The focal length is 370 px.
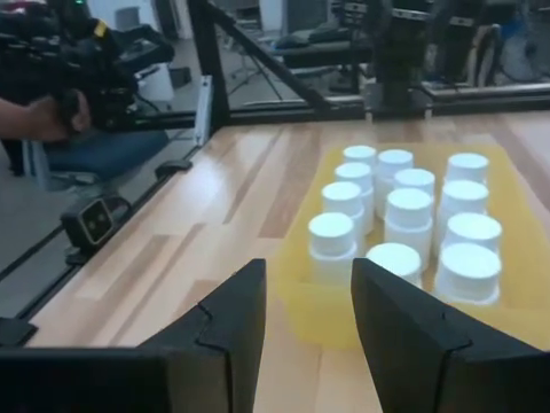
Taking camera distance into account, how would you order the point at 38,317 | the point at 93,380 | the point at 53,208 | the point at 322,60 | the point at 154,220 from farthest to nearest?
1. the point at 53,208
2. the point at 322,60
3. the point at 154,220
4. the point at 38,317
5. the point at 93,380

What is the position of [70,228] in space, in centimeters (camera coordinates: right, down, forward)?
(-22.8, 2.5, 41.2)

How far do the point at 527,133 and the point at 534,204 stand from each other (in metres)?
0.230

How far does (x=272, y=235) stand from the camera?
41.8cm

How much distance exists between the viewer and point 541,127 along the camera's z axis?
0.590 metres

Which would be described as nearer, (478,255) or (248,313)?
(248,313)

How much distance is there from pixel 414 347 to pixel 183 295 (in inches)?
12.13

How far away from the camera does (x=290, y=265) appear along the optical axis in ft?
0.967

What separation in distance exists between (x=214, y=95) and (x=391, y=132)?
359 mm

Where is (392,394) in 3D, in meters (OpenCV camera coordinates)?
(0.025, 0.040, 0.078)

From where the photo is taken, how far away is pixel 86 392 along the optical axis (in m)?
0.036

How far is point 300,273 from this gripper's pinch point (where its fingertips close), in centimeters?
20.4

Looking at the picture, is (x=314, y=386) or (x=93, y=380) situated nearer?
(x=93, y=380)

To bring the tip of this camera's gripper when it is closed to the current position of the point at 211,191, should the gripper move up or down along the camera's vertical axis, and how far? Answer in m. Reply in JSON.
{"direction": "up", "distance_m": 0.041}

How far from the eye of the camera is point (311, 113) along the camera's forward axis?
754 mm

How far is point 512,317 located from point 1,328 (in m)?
0.401

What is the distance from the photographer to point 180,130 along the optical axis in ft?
2.680

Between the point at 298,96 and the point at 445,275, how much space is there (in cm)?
57.4

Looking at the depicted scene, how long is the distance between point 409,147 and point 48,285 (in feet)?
1.397

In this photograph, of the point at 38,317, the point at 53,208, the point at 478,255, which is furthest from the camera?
the point at 53,208

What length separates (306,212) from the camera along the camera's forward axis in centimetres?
34.8

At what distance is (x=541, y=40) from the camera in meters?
3.421

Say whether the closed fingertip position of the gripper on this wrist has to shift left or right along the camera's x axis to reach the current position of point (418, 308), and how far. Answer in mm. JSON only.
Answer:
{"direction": "right", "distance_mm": 18}

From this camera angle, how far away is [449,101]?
0.702 metres

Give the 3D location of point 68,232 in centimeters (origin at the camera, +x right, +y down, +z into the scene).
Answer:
(-23.2, 2.9, 41.5)

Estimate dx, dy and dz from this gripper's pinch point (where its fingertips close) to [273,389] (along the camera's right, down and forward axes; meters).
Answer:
(-0.012, 0.107, 0.147)

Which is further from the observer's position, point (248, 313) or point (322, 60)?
point (322, 60)
